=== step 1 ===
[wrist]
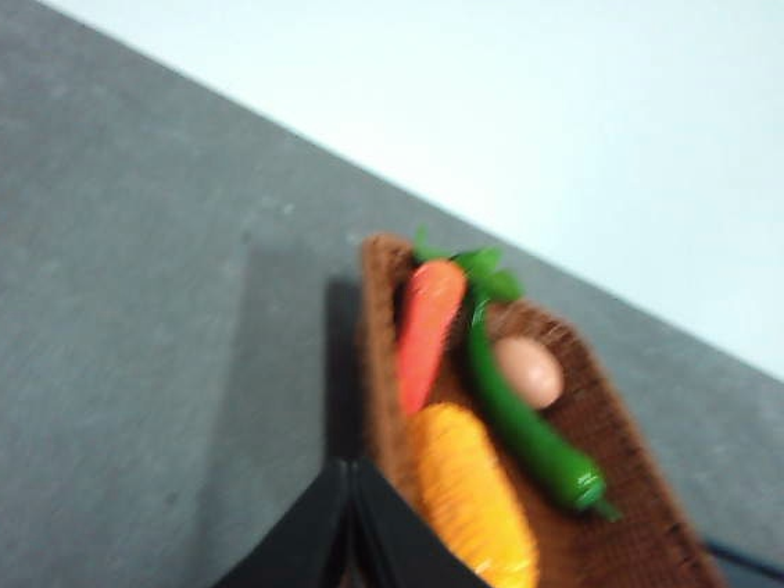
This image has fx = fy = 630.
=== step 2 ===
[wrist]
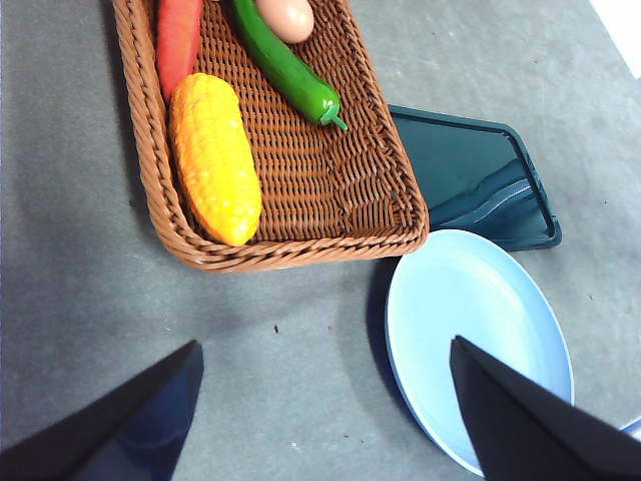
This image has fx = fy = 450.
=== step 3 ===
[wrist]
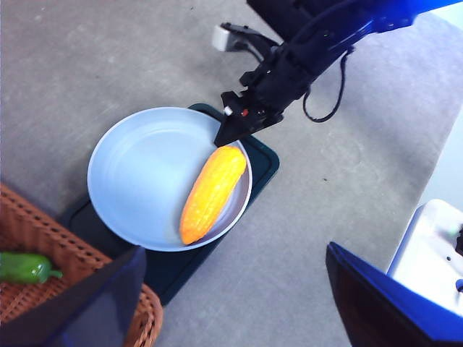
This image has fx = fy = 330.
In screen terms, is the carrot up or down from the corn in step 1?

up

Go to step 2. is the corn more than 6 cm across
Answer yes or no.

no

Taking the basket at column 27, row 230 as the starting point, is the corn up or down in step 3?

up

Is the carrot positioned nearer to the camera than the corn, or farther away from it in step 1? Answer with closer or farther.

farther

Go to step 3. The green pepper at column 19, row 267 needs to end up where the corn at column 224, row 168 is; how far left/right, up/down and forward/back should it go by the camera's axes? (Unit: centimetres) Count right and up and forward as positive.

[20.0, 10.1, 9.3]

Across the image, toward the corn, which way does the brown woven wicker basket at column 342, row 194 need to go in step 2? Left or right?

left

